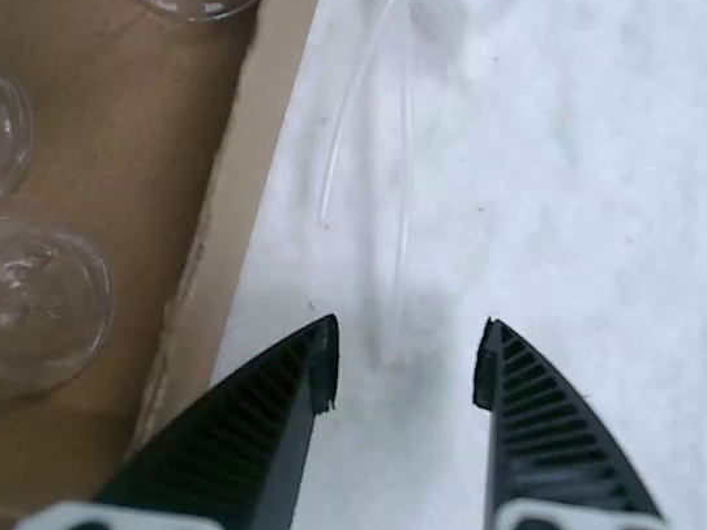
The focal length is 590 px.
Q1. Find the distance between pixel [568, 481] and pixel [648, 239]. I need it in mm.
A1. Around 79 millimetres, point to point.

Q2. Not the pixel distance, the real one: how far is pixel [646, 242] from pixel [689, 445]? I need it in mm.
A2. Somewhere around 49 millimetres.

Q3. Guess how far pixel [407, 293] is from the lens. I need it in mm.
A3. Maybe 142 millimetres.

Q4. In this picture, how far from the camera is pixel [446, 105]? I need it in mm.
A4. About 146 millimetres.

Q5. Find the distance between pixel [676, 239] and pixel [407, 293]. I need it in mm.
A5. Close to 67 millimetres.

Q6. Looking at this photo, is pixel [568, 481] farther from the camera than pixel [648, 239]? Reply YES or NO.
A6. NO

Q7. What's the distance to pixel [646, 242] from the camera position? I need it in mm.
A7. Roughly 141 millimetres from the viewpoint.

Q8. I need to know if pixel [676, 239] is closer than 80 millimetres to the camera. Reply YES or NO.
A8. NO

